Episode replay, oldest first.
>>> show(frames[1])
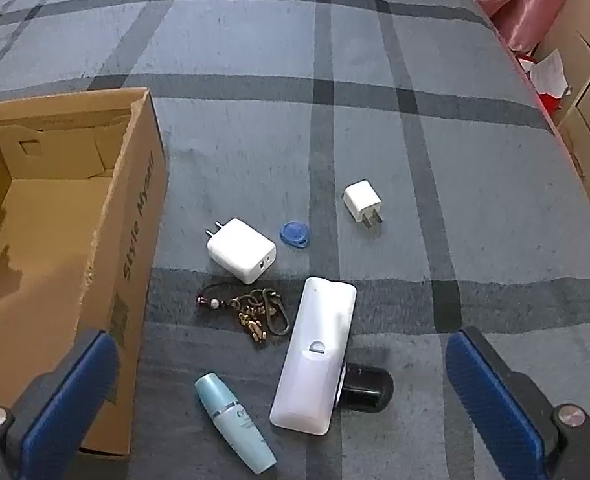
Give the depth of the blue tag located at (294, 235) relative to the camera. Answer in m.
0.382 meters

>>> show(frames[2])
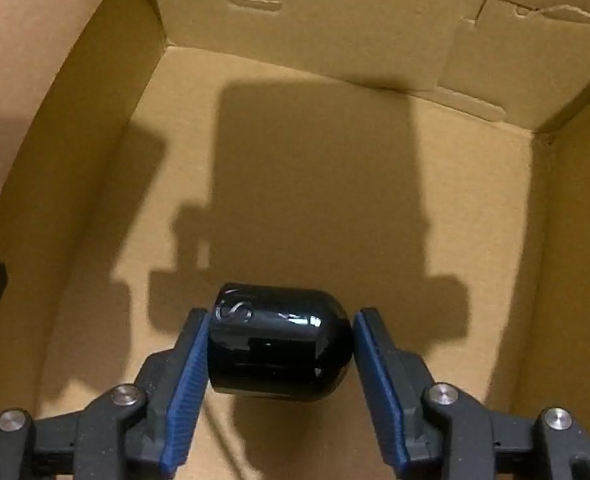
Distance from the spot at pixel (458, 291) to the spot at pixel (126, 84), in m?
0.178 meters

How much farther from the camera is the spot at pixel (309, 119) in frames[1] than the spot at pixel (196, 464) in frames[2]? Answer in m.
0.324 meters

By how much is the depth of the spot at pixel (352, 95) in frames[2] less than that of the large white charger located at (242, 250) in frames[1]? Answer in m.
0.174 meters

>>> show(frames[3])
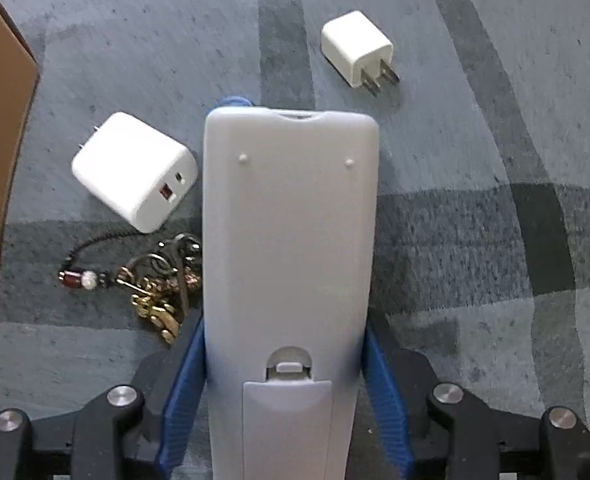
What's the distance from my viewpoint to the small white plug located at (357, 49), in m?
0.182 meters

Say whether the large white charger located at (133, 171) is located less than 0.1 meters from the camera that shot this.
no

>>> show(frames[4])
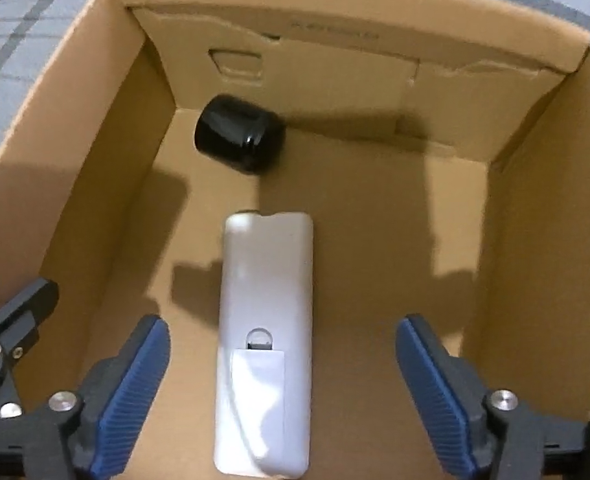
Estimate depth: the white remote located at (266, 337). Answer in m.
0.183 meters

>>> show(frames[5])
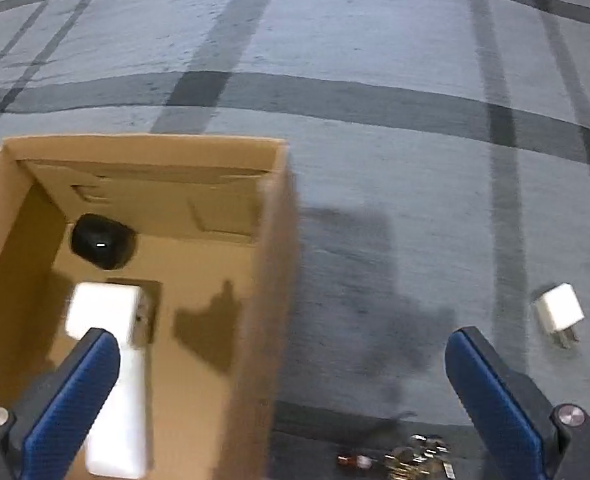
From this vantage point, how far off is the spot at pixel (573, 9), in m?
0.437 meters

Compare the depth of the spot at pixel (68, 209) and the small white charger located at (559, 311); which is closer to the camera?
the small white charger located at (559, 311)

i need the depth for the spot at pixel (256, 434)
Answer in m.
0.186 meters

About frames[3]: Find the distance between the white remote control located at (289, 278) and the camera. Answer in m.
0.098 meters

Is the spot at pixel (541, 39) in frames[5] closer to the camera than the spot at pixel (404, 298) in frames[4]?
no

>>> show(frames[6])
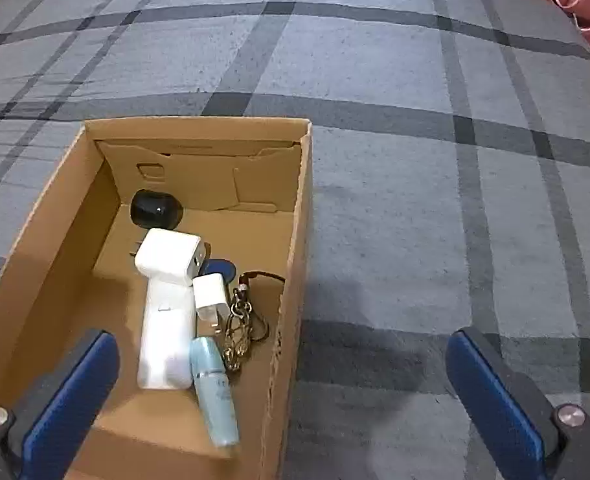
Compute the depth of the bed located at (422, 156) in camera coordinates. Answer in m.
0.437 meters

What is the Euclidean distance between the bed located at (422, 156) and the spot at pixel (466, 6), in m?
0.472 meters

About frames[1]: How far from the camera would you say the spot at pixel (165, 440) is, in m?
0.275 meters

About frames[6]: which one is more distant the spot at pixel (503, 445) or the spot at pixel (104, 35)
the spot at pixel (104, 35)

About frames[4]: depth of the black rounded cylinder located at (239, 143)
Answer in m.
0.199 meters

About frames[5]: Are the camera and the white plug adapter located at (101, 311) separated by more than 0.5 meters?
no

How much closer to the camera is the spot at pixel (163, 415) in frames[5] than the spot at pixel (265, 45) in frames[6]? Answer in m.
0.328 meters

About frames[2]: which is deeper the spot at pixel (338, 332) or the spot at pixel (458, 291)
the spot at pixel (458, 291)

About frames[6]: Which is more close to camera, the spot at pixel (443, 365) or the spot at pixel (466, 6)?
the spot at pixel (443, 365)

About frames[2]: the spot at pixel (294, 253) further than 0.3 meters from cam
no

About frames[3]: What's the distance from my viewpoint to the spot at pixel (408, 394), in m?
0.082 meters

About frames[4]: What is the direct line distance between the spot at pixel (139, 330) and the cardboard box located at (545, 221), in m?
0.156 meters

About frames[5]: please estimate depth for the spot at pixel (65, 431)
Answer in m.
0.073 meters

